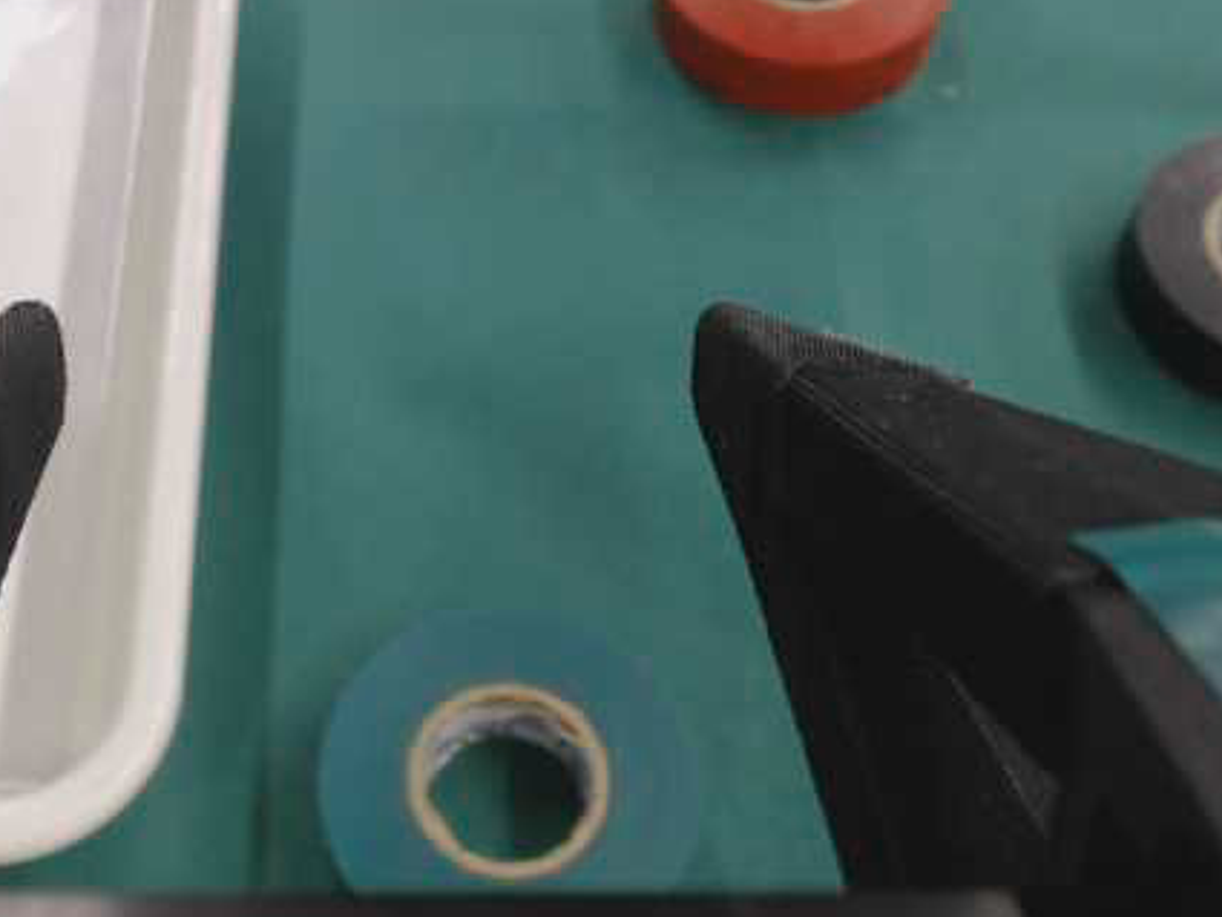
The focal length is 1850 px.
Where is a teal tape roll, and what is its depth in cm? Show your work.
Location: (470, 676)
Edges: (323, 753), (688, 753)
Apparent span = 688 − 323 = 365 px
Physical span ≈ 7.0 cm
Distance = focal length × physical span ÷ apparent span = 1850 × 7.0 ÷ 365 = 35.5 cm
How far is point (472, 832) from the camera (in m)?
0.36
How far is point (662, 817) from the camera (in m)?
0.35
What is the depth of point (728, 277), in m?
0.44
